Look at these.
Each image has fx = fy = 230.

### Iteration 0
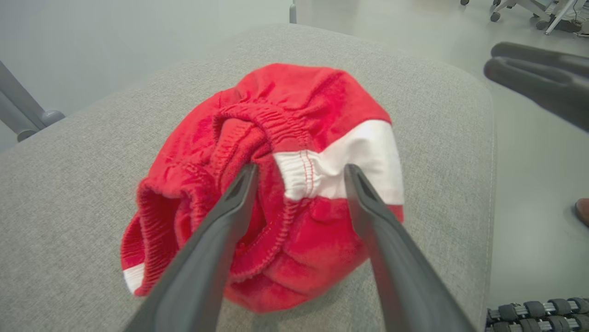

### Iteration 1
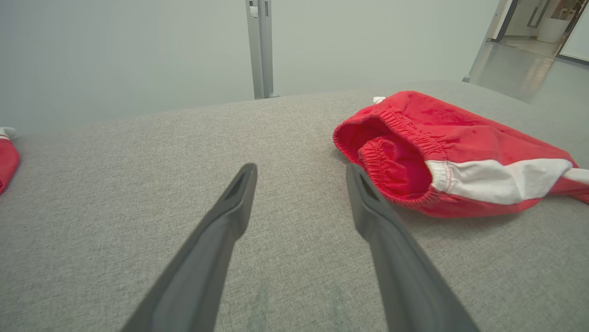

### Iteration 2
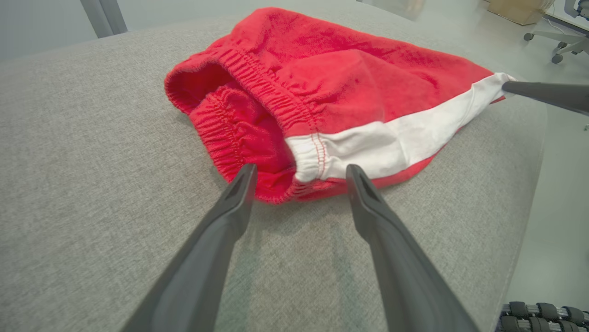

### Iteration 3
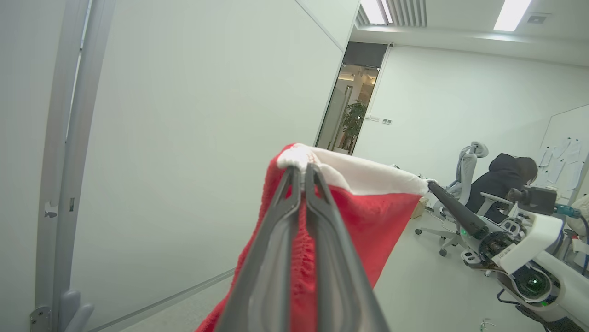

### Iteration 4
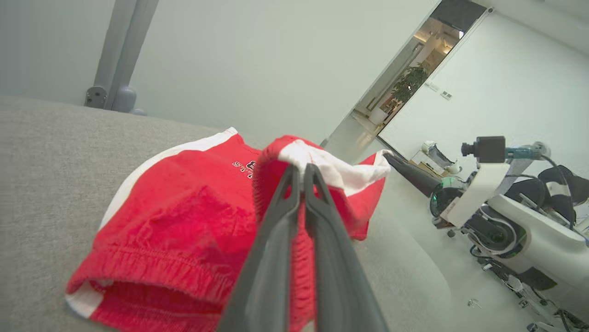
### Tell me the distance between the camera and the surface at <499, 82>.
324.4 cm.

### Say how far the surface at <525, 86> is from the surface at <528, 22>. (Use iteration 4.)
96.3 cm.

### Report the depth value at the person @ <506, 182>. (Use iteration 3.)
198.1 cm.

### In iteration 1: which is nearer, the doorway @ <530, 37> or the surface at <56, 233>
The surface at <56, 233>.

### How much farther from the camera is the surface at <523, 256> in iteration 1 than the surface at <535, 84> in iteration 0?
9.0 cm.

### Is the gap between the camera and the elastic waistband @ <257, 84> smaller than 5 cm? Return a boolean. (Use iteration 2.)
False

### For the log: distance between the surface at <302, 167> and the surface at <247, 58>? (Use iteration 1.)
53.5 cm.

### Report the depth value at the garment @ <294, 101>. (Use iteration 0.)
11.4 cm.

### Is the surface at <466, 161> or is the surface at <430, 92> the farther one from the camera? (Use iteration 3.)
The surface at <430, 92>.

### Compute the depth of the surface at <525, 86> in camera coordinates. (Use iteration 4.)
304.8 cm.

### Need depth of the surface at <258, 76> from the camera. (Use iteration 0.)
15.1 cm.

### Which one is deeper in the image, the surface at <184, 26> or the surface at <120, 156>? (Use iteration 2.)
The surface at <184, 26>.

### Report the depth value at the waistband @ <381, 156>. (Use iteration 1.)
19.5 cm.

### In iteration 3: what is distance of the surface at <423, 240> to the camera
251.8 cm.

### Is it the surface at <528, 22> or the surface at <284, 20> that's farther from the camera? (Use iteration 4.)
The surface at <528, 22>.

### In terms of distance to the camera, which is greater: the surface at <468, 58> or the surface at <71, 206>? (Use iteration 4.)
The surface at <468, 58>.

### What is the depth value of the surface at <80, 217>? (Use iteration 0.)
16.8 cm.

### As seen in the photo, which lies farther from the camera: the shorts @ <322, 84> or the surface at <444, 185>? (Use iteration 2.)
The surface at <444, 185>.

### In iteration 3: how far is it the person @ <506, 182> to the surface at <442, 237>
97.2 cm.

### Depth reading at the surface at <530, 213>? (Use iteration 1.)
21.3 cm.

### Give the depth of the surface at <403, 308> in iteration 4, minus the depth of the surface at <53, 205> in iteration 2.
18.3 cm.

